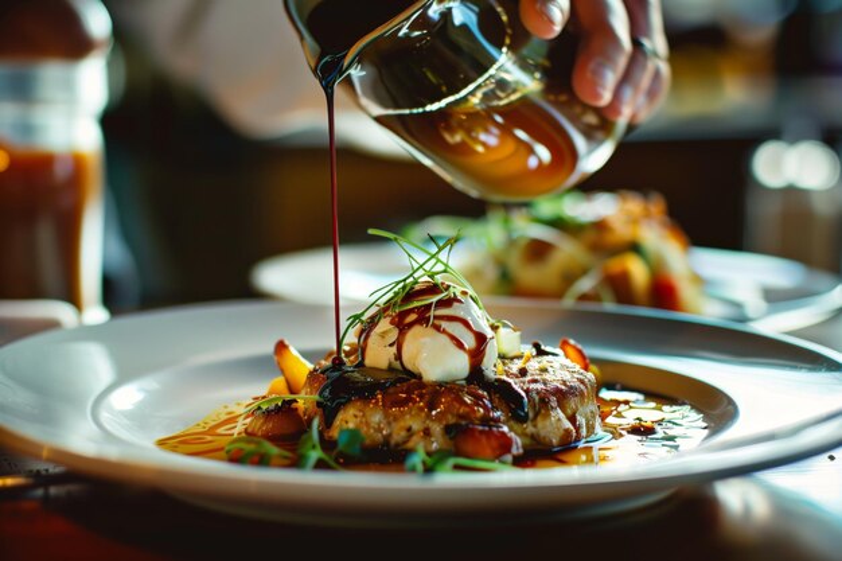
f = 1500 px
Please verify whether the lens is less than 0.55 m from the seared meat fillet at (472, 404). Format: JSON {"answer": true}
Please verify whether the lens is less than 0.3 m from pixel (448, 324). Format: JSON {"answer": false}
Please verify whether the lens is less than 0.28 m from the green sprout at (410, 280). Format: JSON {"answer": false}
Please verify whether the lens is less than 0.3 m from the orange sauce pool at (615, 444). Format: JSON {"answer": false}
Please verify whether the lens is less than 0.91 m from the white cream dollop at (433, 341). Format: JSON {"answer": true}
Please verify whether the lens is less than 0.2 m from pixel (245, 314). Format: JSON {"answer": false}
